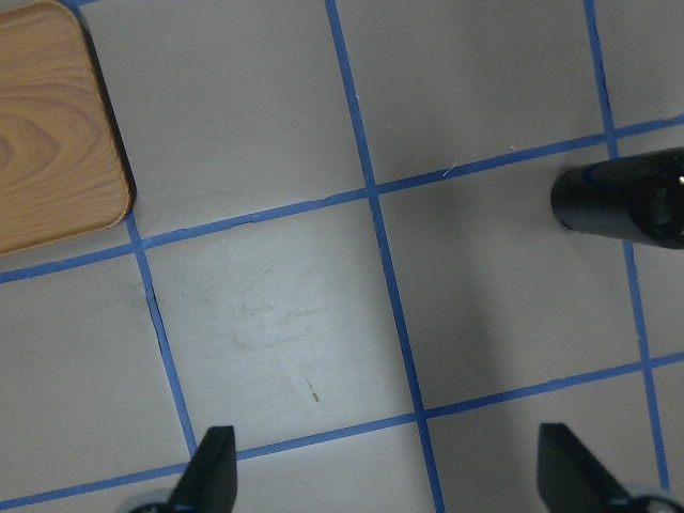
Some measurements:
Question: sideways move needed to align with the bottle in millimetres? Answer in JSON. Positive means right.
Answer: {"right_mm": 193}

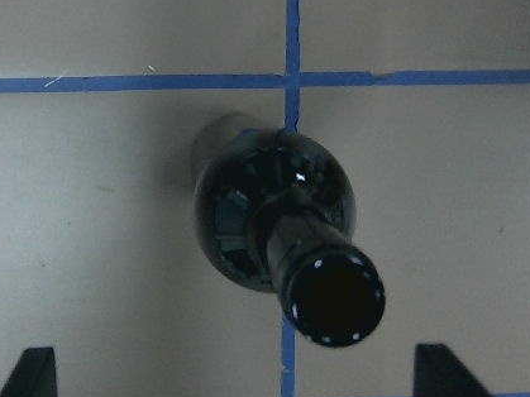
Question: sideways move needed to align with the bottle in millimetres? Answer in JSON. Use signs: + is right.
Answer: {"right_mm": 22}

